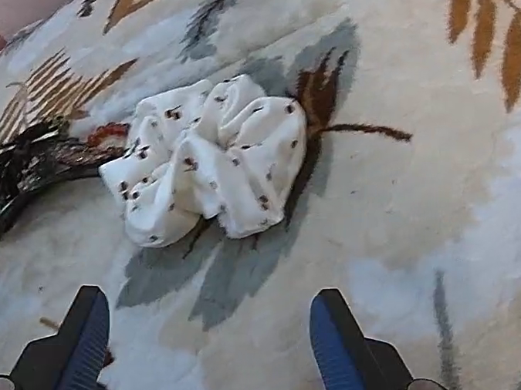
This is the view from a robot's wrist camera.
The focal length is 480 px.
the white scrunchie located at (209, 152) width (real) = 9.0 centimetres
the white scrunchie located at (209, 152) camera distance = 18.3 centimetres
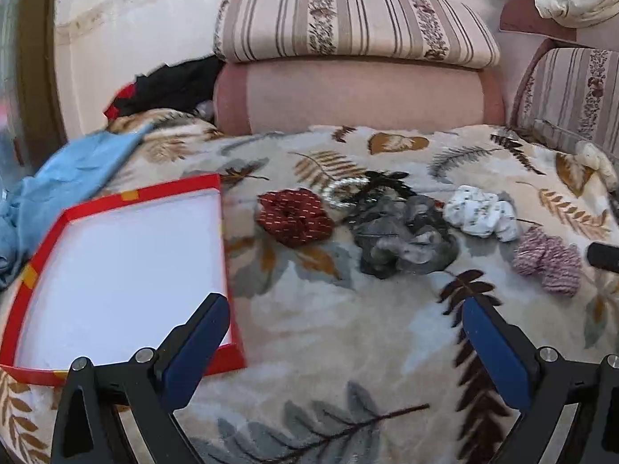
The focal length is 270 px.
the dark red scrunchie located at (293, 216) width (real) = 6.2 centimetres
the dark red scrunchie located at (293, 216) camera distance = 26.3 centimetres
